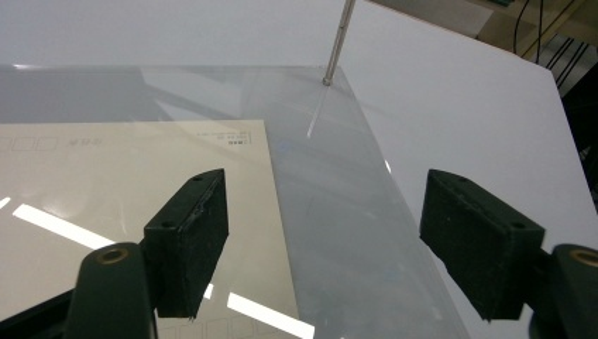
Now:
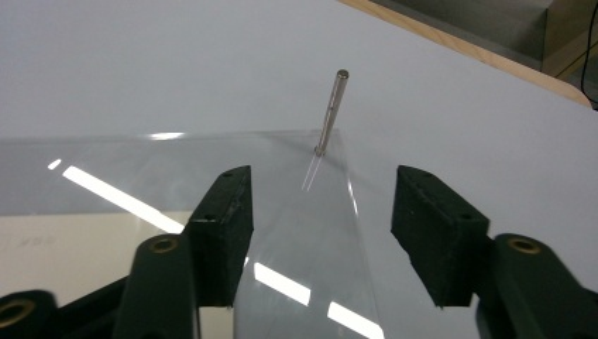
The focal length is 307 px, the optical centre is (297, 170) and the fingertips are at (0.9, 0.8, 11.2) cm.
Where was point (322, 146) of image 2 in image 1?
[329, 73]
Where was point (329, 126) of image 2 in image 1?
[338, 49]
